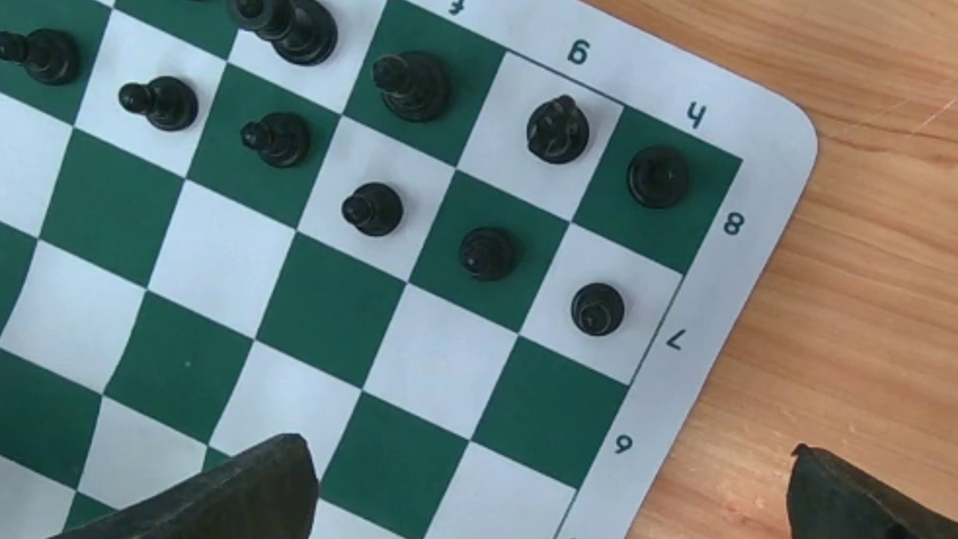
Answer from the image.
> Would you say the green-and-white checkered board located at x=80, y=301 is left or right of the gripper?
Left, that's it.
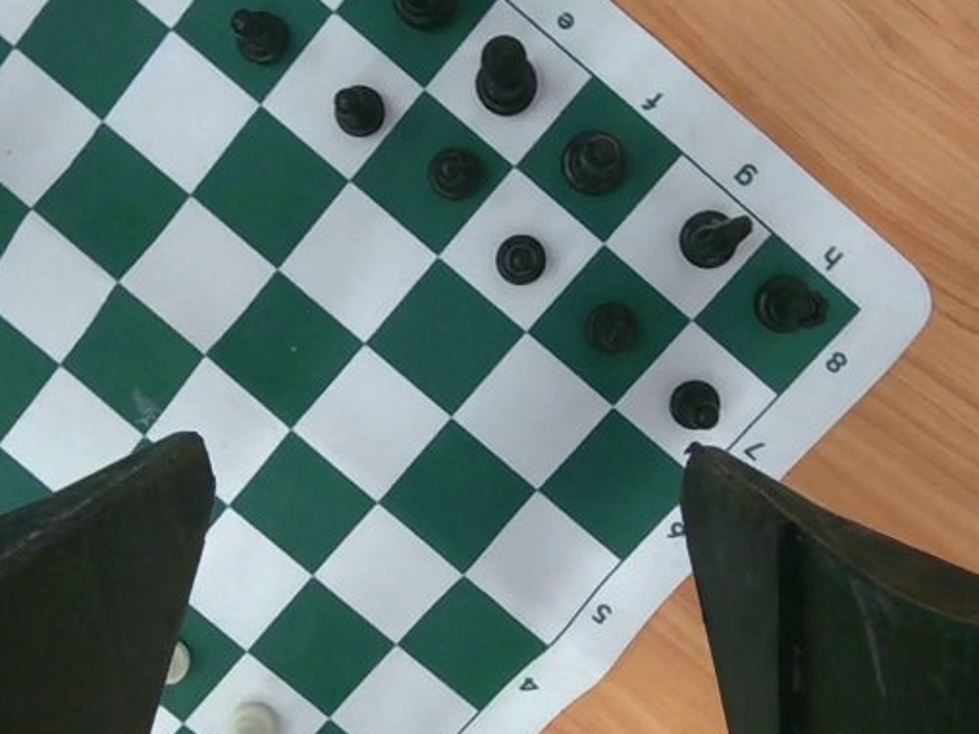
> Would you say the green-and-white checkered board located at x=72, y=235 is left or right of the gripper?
Left, that's it.
